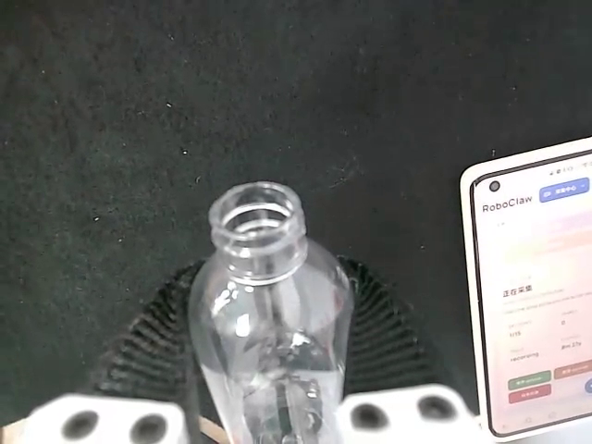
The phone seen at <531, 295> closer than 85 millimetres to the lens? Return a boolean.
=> false
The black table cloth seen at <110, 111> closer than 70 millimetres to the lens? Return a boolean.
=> false
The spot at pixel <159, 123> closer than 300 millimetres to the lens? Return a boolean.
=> true
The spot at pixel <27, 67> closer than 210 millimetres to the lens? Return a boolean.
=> true
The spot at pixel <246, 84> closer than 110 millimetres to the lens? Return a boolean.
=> false
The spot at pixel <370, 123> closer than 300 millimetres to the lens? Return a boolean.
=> true
